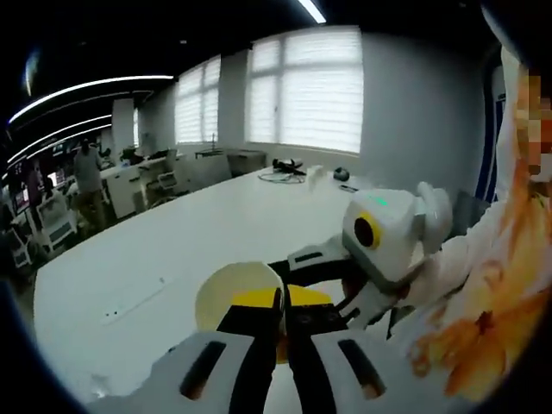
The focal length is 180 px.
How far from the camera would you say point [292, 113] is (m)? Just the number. 2.23
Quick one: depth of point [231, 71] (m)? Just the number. 2.41
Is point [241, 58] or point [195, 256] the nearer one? point [195, 256]
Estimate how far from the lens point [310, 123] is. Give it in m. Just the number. 2.18
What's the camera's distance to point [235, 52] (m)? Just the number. 2.23
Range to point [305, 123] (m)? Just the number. 2.20
